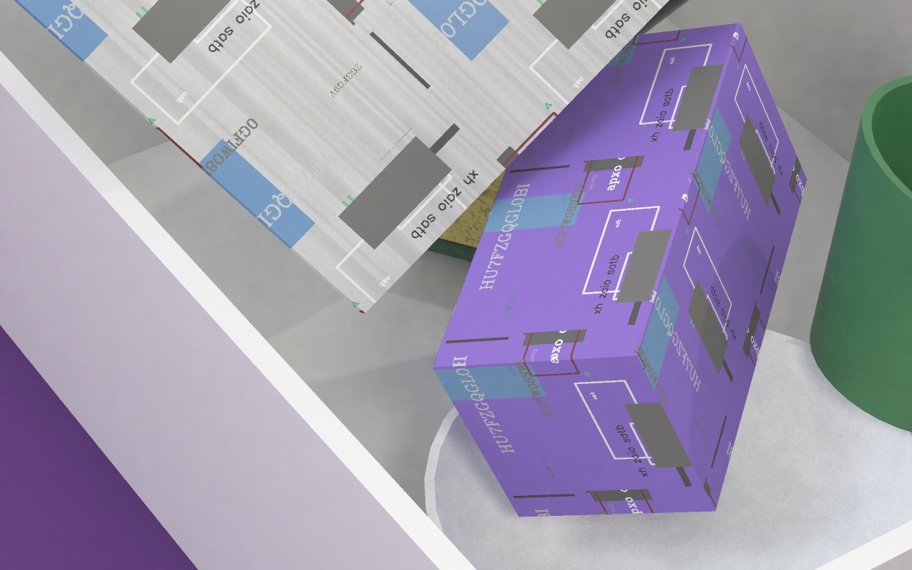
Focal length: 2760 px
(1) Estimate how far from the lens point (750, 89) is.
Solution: Depth: 33.1 inches.
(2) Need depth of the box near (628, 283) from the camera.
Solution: Roughly 30.4 inches.
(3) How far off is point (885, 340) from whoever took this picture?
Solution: Somewhere near 31.6 inches.
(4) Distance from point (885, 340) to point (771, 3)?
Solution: roughly 9.0 inches
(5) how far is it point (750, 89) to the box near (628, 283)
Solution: I'd say 3.9 inches.
